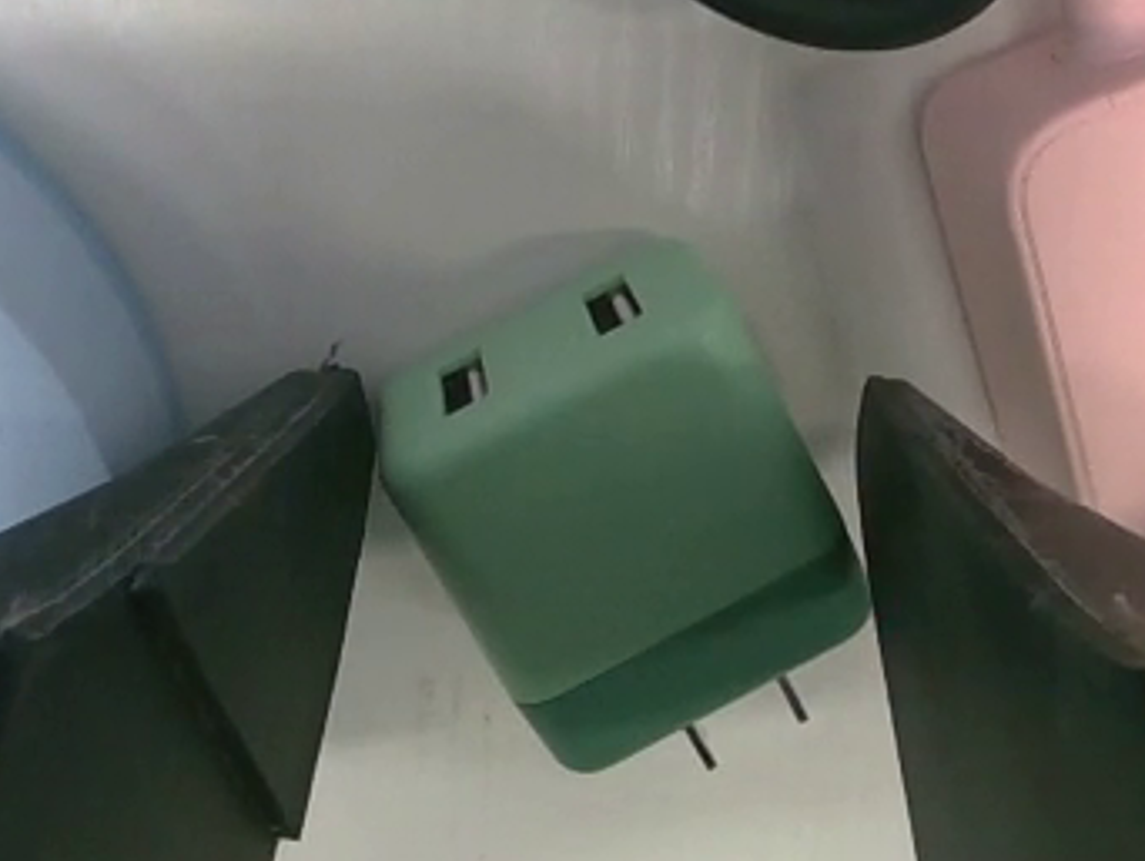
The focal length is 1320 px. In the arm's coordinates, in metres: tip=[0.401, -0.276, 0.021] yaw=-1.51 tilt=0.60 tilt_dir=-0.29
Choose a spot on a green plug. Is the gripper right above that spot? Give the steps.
Green plug: pixel (600, 470)
Where the gripper would land: (607, 392)
Error right in the image ~ -0.004 m
Error up in the image ~ 0.001 m
Image right, in the arm's axes = (cos(yaw), sin(yaw)) = (cos(-1.51), sin(-1.51)) = (0.061, -0.998)
Image up, in the arm's axes = (-sin(yaw), cos(yaw)) = (0.998, 0.061)
Move = error right * image right + error up * image up = -0.004 * (0.061, -0.998) + 0.001 * (0.998, 0.061) = (0.001, 0.004) m
Target = tip + move = (0.401, -0.276) + (0.001, 0.004) = (0.402, -0.272) m
Length of the move = sqrt(0.001**2 + 0.004**2) = 0.004 m
Lined up (within 0.02 m)? 0.004 < 0.02, so yes
